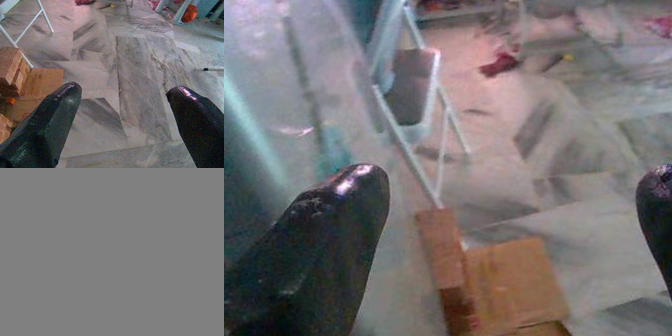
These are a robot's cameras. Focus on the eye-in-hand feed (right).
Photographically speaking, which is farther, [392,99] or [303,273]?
[392,99]

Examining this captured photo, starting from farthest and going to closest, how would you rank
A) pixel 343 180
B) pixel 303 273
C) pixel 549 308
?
pixel 549 308 → pixel 343 180 → pixel 303 273

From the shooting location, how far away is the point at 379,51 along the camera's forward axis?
2.186 ft

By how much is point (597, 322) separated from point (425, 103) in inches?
23.53

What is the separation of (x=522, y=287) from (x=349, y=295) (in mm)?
902

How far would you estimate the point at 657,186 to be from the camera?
0.091m

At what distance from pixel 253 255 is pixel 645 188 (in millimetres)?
87

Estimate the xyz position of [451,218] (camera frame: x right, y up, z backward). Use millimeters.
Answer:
(9, -106, -867)

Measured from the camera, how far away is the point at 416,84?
92.7 cm

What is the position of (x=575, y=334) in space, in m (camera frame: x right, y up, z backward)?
(0.269, -0.352, -0.834)

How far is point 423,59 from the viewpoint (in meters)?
1.016

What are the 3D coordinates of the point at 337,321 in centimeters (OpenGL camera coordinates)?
(-2.0, -2.8, -7.5)

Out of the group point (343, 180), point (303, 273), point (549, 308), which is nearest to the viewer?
point (303, 273)

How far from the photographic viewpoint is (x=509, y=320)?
872 millimetres

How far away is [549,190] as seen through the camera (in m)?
1.154

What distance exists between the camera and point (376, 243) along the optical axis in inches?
4.00

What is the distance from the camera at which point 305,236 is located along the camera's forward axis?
0.070 meters

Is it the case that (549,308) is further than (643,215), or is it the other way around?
(549,308)

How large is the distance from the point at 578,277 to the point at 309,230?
951 mm

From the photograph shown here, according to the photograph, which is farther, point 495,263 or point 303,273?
point 495,263

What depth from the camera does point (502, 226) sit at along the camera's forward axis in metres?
1.072

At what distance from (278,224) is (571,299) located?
0.919 meters

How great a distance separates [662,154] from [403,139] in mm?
861
